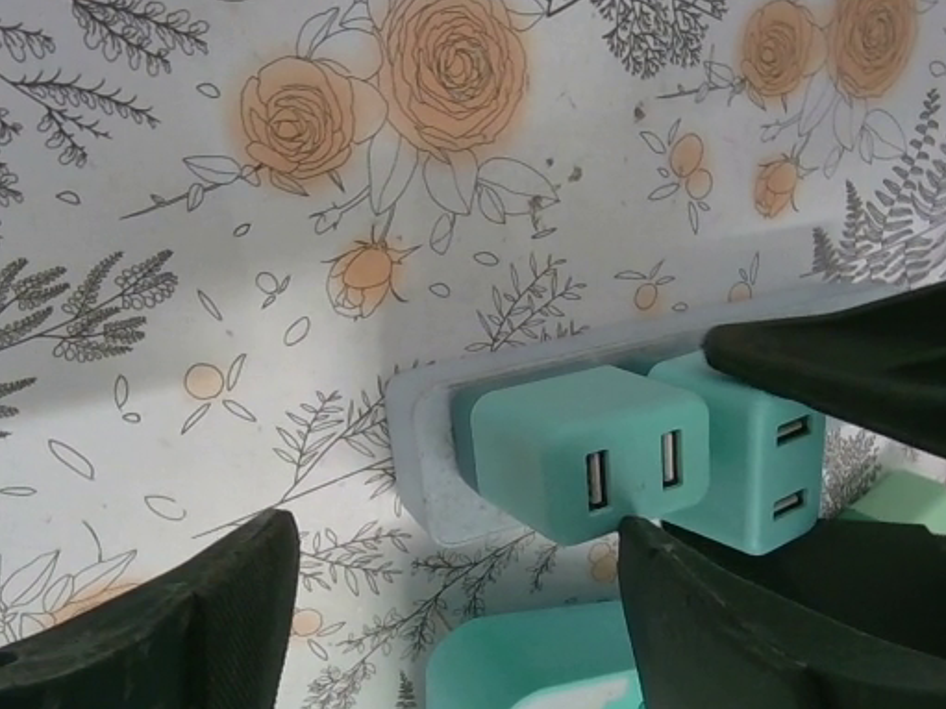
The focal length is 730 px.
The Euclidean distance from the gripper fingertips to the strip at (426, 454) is 4.8cm.
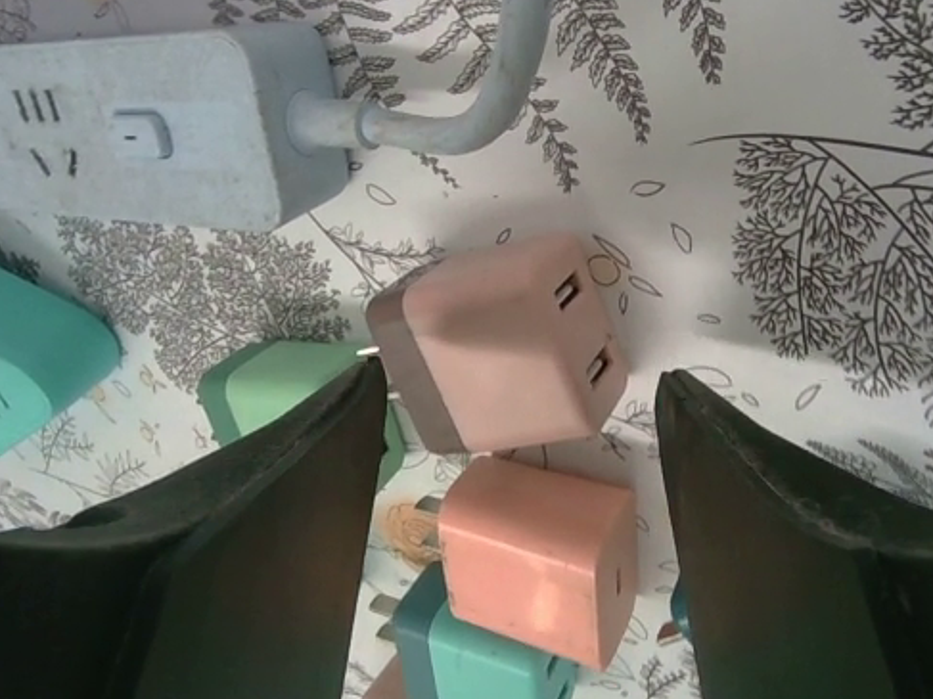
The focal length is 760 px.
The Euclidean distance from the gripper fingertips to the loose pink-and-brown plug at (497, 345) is 0.9cm.
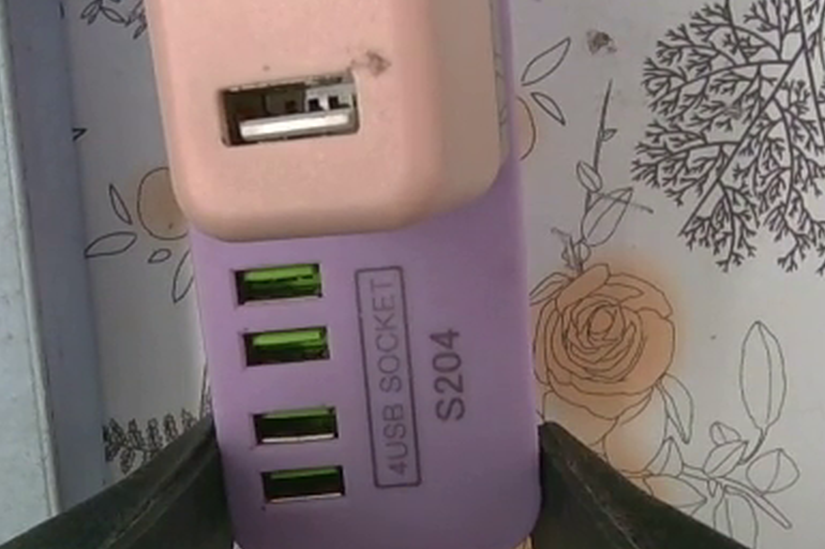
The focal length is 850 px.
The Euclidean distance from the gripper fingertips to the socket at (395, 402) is 2.6cm.
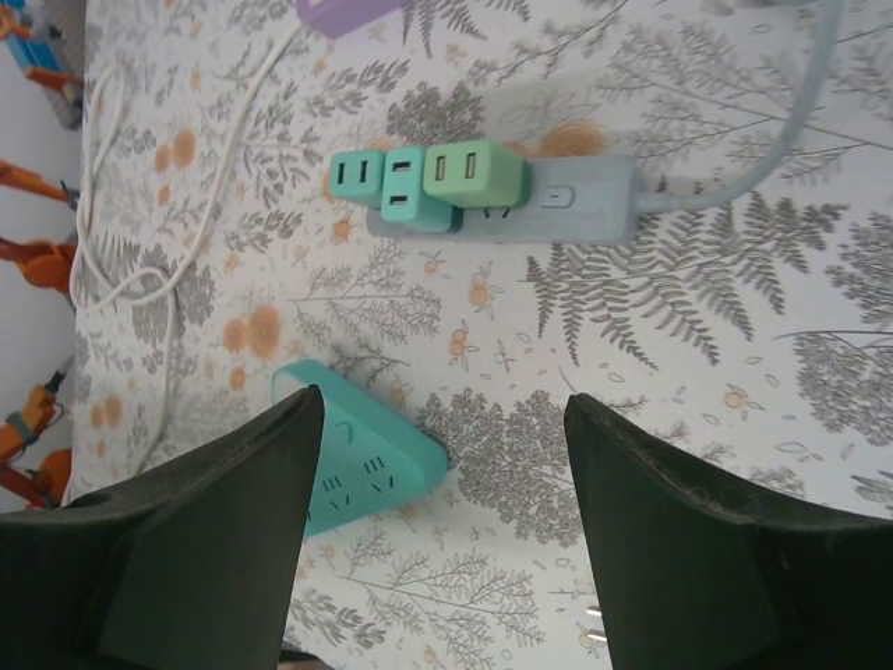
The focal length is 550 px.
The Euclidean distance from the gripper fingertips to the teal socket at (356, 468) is 22.9cm.
